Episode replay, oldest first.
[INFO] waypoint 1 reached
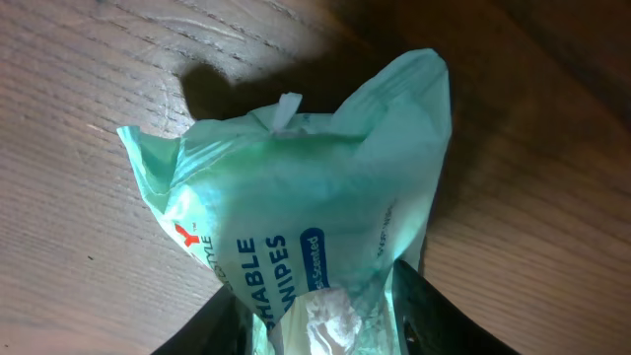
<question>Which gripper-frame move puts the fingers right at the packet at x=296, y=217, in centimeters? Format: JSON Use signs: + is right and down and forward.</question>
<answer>{"right_cm": -0.3, "down_cm": -3.5, "forward_cm": -1.3}</answer>
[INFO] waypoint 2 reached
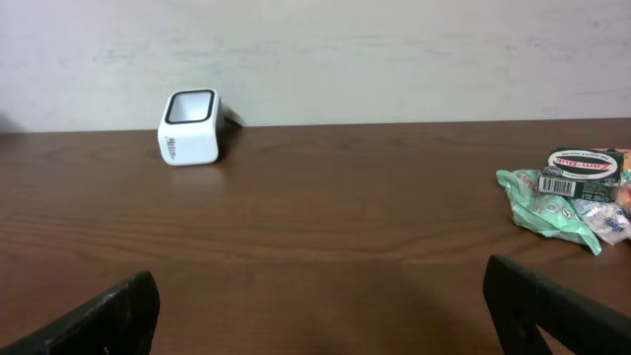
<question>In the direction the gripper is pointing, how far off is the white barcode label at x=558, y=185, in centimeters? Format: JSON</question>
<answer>{"value_cm": 22.8}</answer>
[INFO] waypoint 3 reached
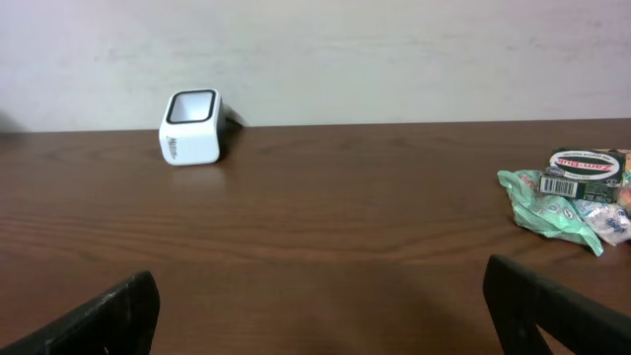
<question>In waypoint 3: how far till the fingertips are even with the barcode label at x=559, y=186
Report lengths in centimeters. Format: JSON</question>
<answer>{"value_cm": 22.7}</answer>
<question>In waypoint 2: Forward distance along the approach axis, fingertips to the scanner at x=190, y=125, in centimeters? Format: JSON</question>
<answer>{"value_cm": 37.6}</answer>
